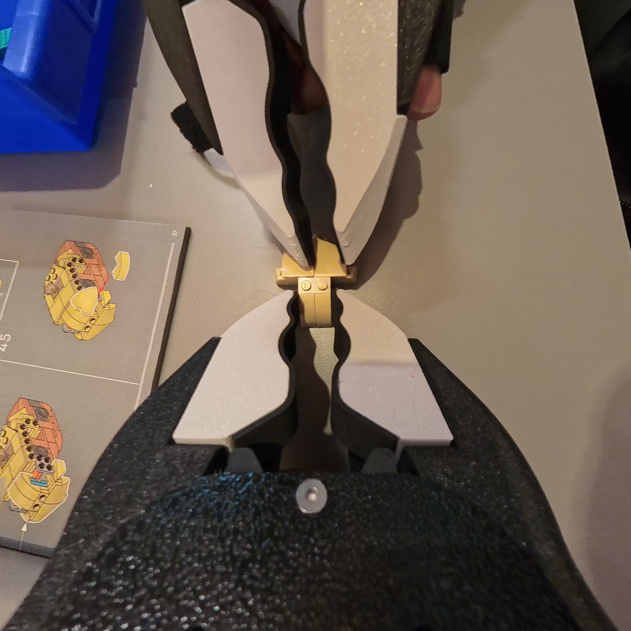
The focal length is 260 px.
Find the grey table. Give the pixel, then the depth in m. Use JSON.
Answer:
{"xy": [495, 273], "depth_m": 0.141}

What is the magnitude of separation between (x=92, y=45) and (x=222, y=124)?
0.521 ft

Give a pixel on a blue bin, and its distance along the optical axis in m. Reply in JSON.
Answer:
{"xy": [44, 75], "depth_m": 0.130}

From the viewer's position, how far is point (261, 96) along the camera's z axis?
0.296 feet

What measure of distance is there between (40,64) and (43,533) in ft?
0.769

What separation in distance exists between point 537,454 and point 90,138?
1.026 ft

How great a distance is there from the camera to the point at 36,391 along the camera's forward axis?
150 mm

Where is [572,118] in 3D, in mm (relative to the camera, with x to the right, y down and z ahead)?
(146, -112, 150)

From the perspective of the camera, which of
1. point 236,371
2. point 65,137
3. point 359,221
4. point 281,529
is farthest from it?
point 65,137

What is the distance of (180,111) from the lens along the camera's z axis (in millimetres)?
153

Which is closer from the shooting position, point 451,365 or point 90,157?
point 451,365

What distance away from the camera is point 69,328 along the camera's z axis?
0.155 metres

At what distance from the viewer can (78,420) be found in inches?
5.72

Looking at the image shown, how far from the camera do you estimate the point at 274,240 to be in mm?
155

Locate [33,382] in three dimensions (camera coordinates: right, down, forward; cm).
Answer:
(-16.1, 3.8, 15.1)

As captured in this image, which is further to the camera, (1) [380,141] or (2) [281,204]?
(2) [281,204]

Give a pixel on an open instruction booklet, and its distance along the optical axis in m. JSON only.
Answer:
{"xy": [85, 341], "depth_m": 0.152}

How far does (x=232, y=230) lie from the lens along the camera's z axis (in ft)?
0.519

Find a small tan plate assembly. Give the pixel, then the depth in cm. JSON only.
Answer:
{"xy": [290, 274], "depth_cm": 13.2}

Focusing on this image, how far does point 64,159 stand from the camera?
0.578 ft

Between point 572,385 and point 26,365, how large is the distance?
0.293 meters
